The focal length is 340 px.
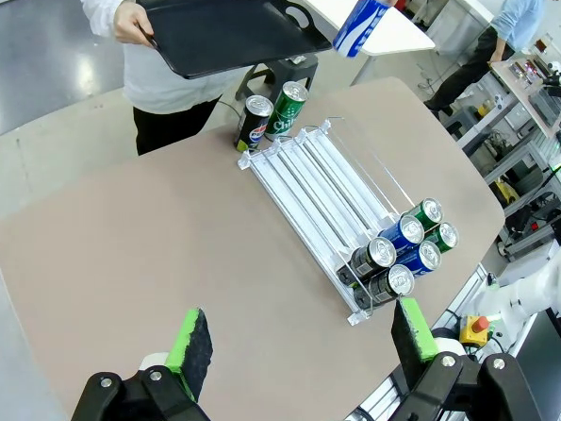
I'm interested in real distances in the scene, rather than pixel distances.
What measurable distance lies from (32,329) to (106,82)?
69.39 inches

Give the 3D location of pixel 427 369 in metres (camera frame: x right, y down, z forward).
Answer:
(0.051, 0.054, 0.101)

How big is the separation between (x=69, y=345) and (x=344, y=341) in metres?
0.464

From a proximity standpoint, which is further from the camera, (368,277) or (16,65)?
(16,65)

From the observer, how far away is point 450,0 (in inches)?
109.98

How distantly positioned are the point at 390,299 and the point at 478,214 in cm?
52.3

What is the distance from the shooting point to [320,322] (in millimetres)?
574

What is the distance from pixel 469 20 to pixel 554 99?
5.771 feet

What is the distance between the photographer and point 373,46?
1.047 metres

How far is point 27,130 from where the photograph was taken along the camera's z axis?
4.767 feet

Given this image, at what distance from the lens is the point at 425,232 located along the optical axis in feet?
2.014

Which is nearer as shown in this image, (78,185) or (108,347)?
(108,347)

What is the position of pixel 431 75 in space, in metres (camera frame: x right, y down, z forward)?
(1.459, -1.332, 2.921)

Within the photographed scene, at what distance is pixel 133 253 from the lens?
52.0cm

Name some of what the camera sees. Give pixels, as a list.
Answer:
- person (167,75)

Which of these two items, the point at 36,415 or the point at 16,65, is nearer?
the point at 36,415

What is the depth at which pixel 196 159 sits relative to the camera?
25.27 inches

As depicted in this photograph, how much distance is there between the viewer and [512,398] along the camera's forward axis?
0.256 feet
